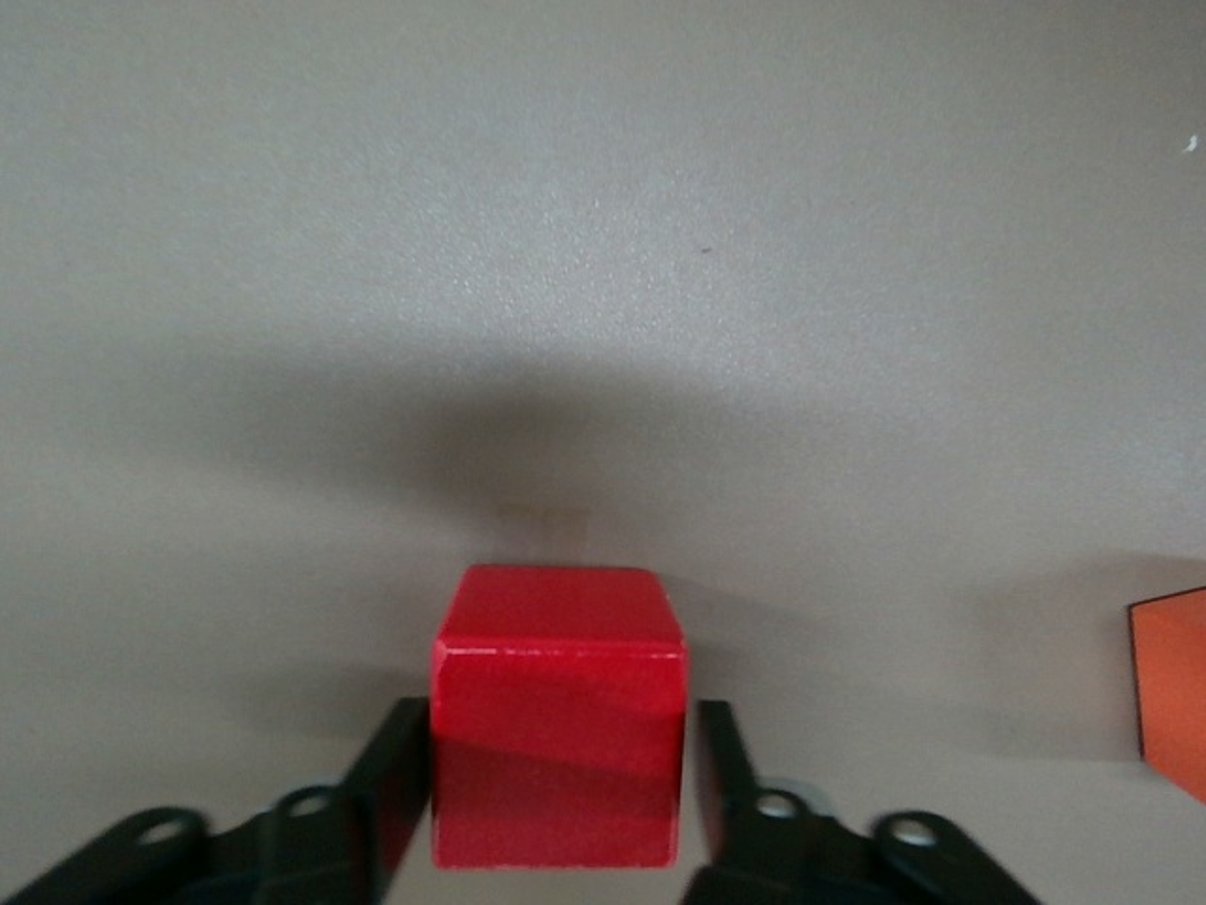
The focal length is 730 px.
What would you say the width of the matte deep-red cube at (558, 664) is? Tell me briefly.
My estimate is 4.9cm.

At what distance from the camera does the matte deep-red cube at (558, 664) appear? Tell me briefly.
Looks like 14.2cm.

